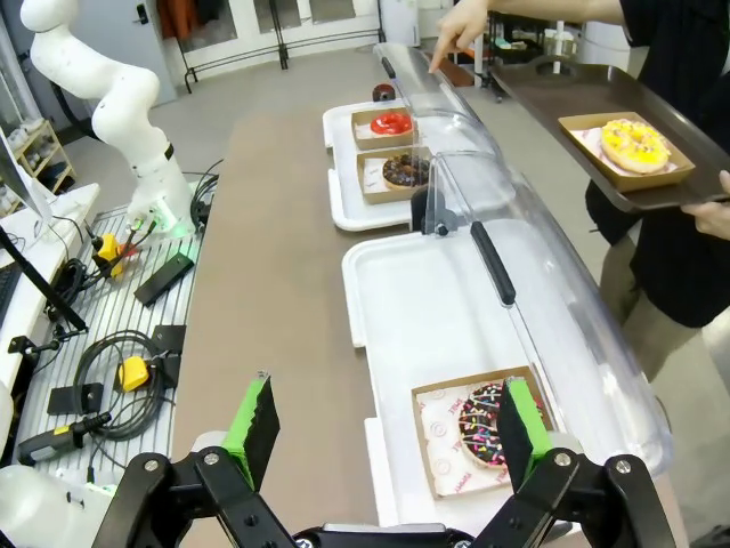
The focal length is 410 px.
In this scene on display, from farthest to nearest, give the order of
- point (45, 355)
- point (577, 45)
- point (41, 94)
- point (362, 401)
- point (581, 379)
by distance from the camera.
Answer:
point (41, 94) → point (577, 45) → point (45, 355) → point (362, 401) → point (581, 379)

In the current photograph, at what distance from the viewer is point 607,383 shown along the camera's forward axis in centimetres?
28.3

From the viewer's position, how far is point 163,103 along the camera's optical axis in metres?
3.480

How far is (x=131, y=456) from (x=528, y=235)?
70.3 cm

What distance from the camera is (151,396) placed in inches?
26.09

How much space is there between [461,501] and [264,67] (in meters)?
4.217

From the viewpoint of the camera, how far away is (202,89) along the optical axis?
353.6 cm

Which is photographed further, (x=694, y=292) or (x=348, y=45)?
(x=348, y=45)

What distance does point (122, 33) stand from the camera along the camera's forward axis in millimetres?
2858

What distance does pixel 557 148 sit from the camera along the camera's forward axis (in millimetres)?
2304

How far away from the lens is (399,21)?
3333 mm

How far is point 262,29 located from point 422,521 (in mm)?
4323

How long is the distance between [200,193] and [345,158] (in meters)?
0.439

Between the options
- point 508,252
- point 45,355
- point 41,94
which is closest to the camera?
point 508,252

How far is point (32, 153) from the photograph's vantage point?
2.537 m

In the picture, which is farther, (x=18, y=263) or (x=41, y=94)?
(x=41, y=94)

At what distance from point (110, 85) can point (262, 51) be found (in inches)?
140.95

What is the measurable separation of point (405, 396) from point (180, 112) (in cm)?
364.5

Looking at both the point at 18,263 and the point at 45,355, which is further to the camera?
the point at 45,355

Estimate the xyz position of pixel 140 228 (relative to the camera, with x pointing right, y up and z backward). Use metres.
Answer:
(-0.566, 0.138, -0.928)

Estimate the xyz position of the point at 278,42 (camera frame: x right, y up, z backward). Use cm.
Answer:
(-86.0, 237.3, -353.8)

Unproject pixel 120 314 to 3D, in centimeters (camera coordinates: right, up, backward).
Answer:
(-55.5, -6.9, -81.8)

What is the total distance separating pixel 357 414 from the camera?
0.473 metres
